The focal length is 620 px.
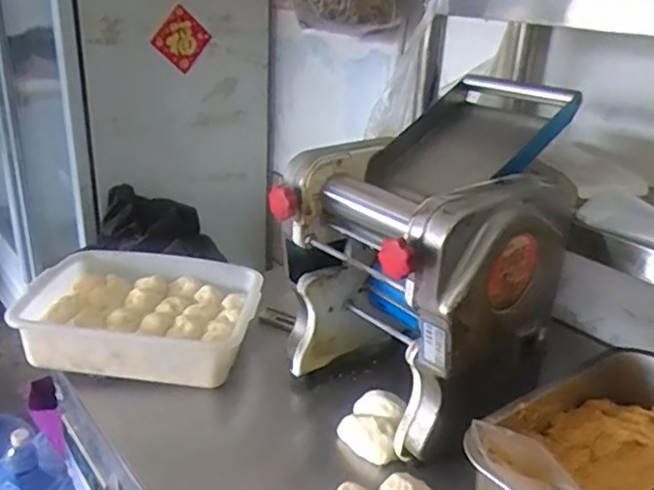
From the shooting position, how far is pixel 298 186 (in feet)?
2.692

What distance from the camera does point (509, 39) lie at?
1116 mm

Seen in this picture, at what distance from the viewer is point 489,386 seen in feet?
2.653

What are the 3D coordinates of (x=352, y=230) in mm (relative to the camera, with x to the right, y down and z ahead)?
(35, -19, 844)

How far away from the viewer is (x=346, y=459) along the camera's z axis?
830 millimetres

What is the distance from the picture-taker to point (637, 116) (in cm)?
102.7

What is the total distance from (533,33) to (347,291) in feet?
1.901

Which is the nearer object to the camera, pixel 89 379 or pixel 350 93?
pixel 89 379

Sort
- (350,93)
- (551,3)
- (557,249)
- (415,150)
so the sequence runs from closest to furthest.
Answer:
(557,249), (415,150), (551,3), (350,93)

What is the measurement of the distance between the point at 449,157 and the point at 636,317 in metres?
0.488

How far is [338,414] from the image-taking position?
0.891 metres

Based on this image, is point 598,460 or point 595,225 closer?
point 598,460

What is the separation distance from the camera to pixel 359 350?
40.07 inches

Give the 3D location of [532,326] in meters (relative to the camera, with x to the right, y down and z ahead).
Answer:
(0.279, 0.110, 0.844)

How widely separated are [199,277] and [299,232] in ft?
1.068

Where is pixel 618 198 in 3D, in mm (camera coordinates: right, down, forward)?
(398, -63, 850)

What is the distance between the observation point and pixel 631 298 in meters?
1.098

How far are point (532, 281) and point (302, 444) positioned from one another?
1.409 feet

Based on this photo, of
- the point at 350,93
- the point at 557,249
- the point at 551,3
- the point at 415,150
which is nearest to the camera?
the point at 557,249

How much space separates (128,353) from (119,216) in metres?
0.628

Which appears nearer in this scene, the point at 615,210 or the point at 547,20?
the point at 615,210

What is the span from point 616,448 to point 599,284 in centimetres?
48.1

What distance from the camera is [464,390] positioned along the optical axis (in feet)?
2.512
